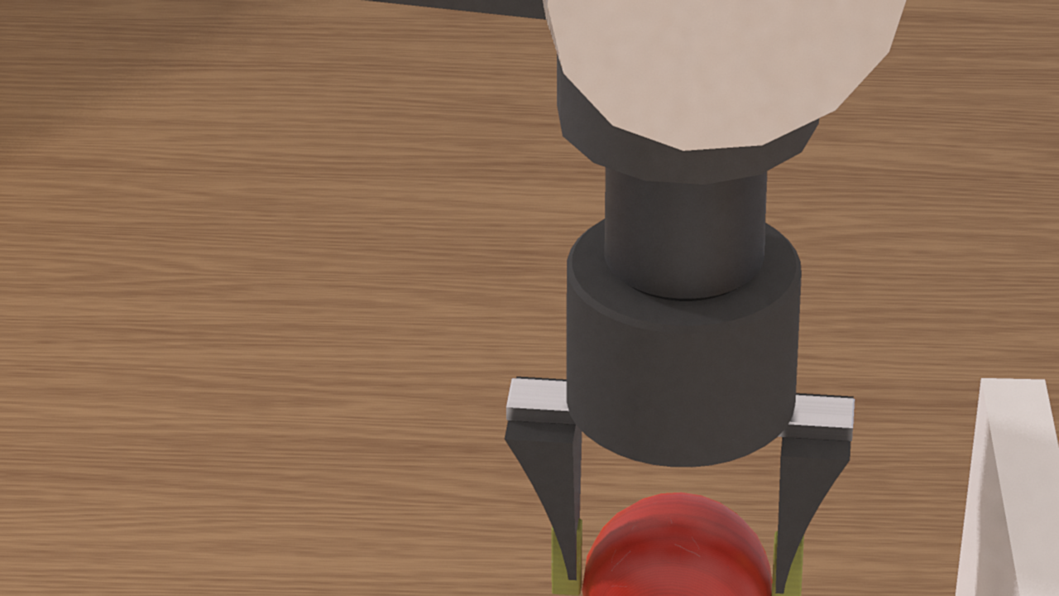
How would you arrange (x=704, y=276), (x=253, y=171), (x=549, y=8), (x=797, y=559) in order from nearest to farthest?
(x=549, y=8)
(x=704, y=276)
(x=797, y=559)
(x=253, y=171)

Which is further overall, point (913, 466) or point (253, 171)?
point (253, 171)

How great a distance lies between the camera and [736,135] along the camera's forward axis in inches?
37.64

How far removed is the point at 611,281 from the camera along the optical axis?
3.395 ft

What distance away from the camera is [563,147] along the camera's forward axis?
3.488 m

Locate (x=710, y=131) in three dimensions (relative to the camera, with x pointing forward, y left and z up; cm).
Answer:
(95.4, -5.0, 4.6)

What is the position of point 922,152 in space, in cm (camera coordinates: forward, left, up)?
(349.7, -39.5, 14.6)

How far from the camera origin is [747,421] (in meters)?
1.039

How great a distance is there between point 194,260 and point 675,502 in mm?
2225

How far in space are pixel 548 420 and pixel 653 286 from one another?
72 millimetres

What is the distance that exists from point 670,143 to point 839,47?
53 millimetres

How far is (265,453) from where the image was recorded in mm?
3047

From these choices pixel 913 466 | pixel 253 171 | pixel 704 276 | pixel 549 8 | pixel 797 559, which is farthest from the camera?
pixel 253 171

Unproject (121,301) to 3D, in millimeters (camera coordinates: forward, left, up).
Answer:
(3239, 380, -3)

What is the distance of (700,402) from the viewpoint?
1.029 m

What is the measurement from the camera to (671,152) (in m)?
0.978

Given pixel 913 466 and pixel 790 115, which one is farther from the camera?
pixel 913 466

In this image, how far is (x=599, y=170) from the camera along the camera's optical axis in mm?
3454

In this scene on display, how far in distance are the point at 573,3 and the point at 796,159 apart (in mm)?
2569

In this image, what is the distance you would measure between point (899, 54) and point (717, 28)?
2754mm

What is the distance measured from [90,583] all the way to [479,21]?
1.015m

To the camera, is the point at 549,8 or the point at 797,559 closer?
the point at 549,8

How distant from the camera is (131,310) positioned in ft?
10.587
